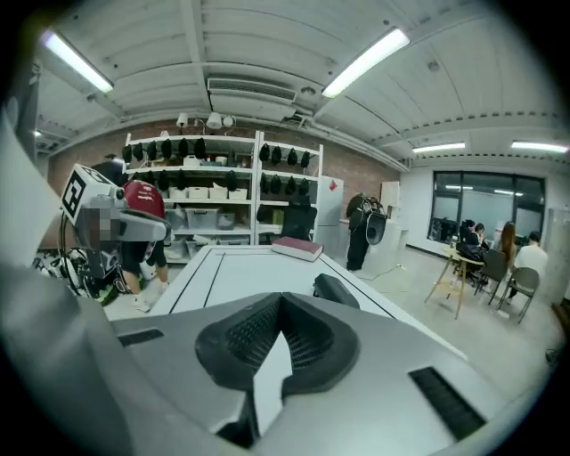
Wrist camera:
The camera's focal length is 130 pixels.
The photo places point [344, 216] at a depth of 10 feet.
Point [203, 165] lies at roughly 5 feet from the camera.
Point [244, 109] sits 6 feet from the camera.
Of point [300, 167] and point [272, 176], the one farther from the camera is point [300, 167].
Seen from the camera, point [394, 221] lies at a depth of 11 feet.
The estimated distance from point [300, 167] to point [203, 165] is 6 feet.
